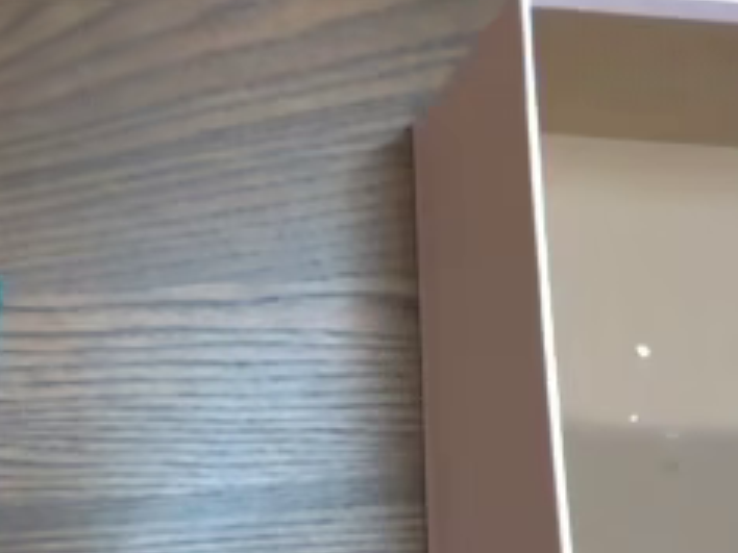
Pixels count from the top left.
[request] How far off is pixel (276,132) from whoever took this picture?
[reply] 39.1 cm.
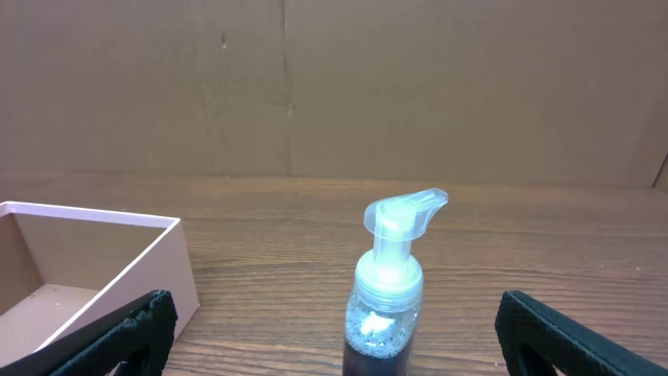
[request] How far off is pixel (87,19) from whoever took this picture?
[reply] 53.7 cm.
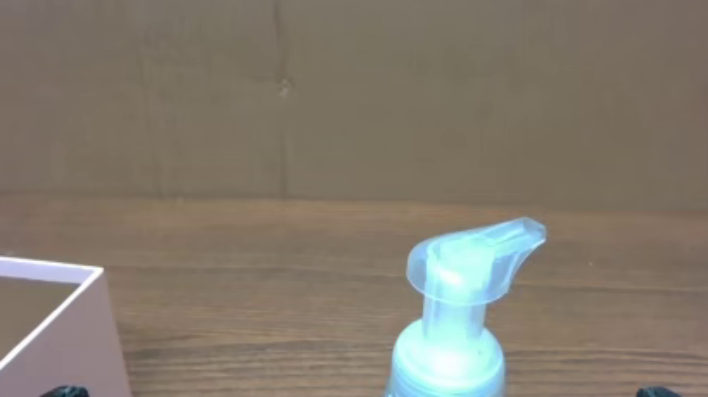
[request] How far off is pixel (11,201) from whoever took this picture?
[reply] 63.4 cm.
